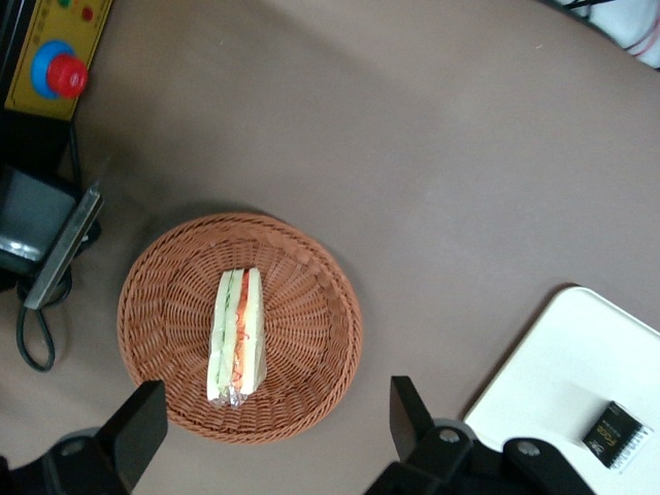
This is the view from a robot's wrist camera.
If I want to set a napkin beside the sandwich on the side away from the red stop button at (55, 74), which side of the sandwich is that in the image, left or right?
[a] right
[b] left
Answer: a
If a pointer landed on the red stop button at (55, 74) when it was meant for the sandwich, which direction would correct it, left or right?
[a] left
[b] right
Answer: b
